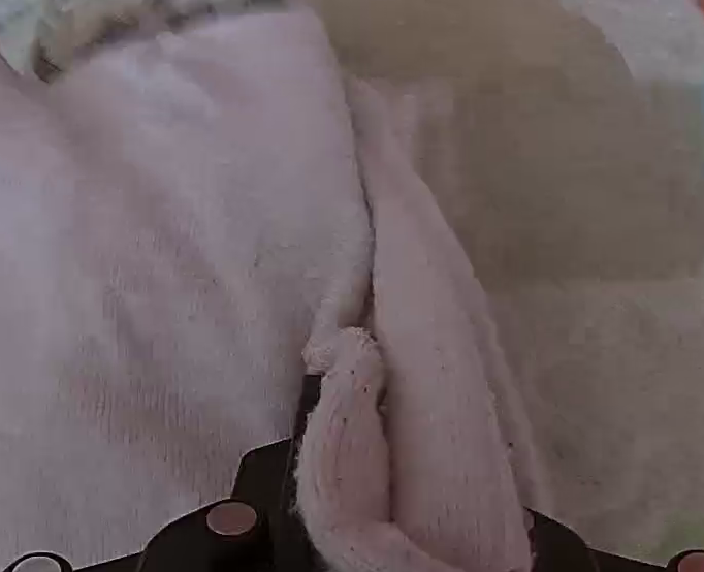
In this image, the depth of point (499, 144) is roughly 219 millimeters.
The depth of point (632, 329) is 177 millimeters.
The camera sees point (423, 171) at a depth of 221 millimeters.
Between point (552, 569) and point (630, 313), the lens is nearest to point (552, 569).
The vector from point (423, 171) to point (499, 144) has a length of 29 millimeters.
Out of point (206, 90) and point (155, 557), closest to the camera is point (155, 557).
